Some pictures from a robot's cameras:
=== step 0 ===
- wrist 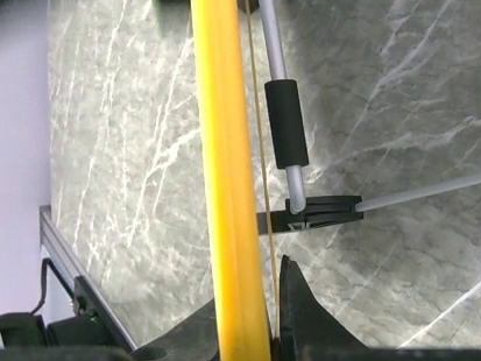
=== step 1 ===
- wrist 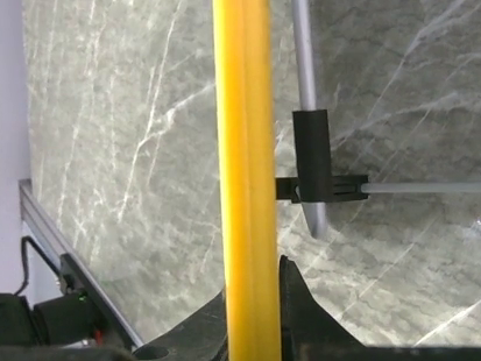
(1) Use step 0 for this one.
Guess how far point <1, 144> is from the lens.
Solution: 75.0 cm.
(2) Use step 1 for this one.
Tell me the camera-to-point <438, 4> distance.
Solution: 19.7 cm.
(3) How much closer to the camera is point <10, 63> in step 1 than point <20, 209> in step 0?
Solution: 11.4 cm.
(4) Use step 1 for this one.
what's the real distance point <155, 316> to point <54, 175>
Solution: 28.9 cm.
